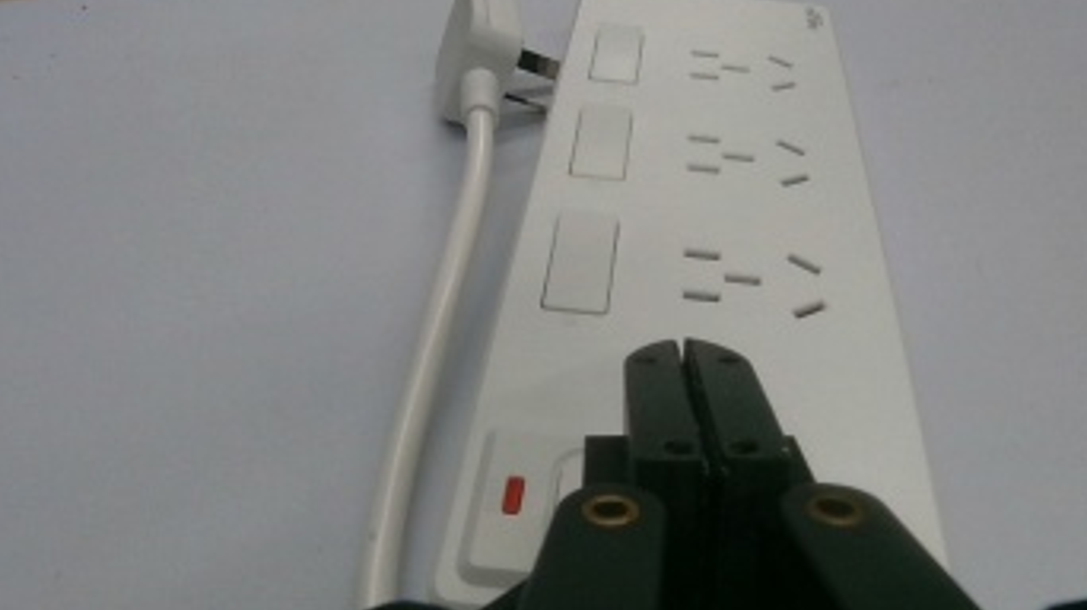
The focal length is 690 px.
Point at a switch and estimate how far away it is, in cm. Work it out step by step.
Position in the image: (602, 119)
Opposite edges: (577, 138), (628, 145)
Size in pixels = sqrt((628 - 577)^2 + (145 - 138)^2) = 51 px
Physical size: about 1.3 cm
Depth = focal length * physical size / size in pixels = 690 * 1.3 / 51 = 17.6 cm
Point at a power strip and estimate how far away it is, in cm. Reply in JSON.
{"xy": [697, 236], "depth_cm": 15.9}
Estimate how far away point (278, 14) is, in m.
0.259
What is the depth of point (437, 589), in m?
0.107
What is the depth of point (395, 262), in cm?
18.3
